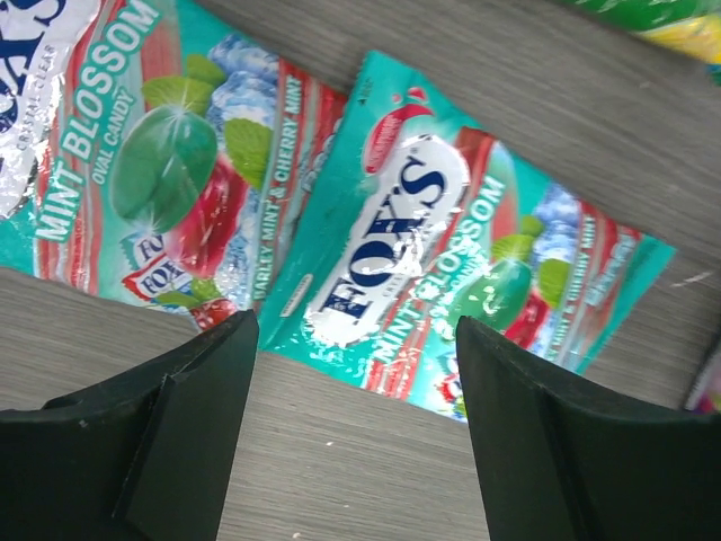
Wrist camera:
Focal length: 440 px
Rotating the picture 90 degrees counterclockwise, which would sit farther right, the teal packet @ (429, 228) or the curled striped packet @ (163, 143)?
the teal packet
Which way does the curled striped packet @ (163, 143) slide in the picture if it's pulled toward the teal packet @ (429, 228), right or left?
right
If you faced the camera, which of your ears, left or right, would be nearer to the curled striped packet @ (163, 143)?
right
